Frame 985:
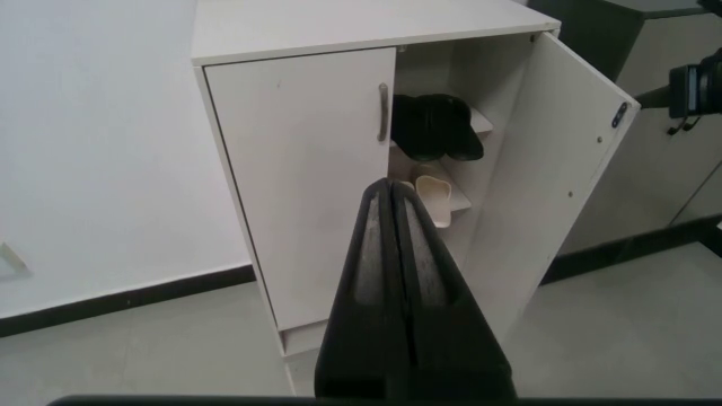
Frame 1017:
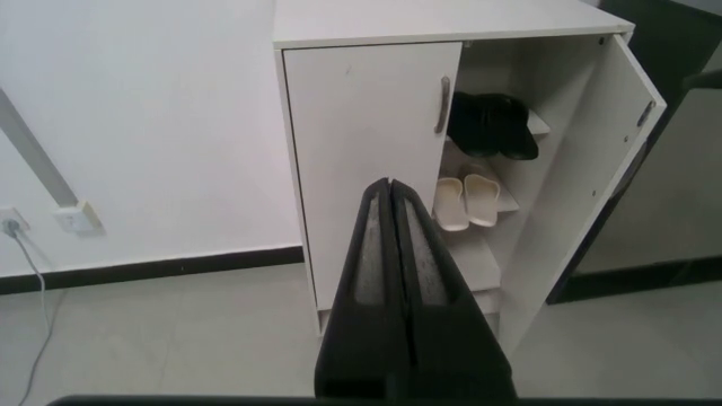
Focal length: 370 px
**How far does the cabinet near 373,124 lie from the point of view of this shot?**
Roughly 515 mm from the viewpoint.

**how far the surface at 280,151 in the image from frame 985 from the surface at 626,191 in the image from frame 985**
I get 802 mm.

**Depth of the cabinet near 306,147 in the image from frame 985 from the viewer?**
The camera is 492 mm from the cabinet near 306,147 in the image from frame 985.

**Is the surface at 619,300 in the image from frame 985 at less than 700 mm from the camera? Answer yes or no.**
no

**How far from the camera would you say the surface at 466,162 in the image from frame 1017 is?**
Maybe 888 mm.

